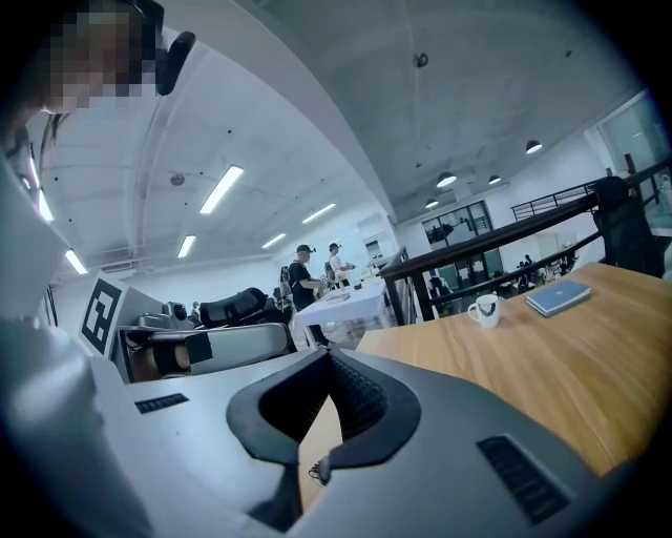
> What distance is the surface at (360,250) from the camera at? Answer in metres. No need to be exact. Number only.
4.9
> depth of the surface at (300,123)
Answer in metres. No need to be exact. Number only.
2.1
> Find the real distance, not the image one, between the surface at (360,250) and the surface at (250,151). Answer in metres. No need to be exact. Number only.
3.8
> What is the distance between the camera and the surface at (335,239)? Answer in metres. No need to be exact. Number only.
5.1
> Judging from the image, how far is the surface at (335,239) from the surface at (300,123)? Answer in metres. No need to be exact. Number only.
3.4
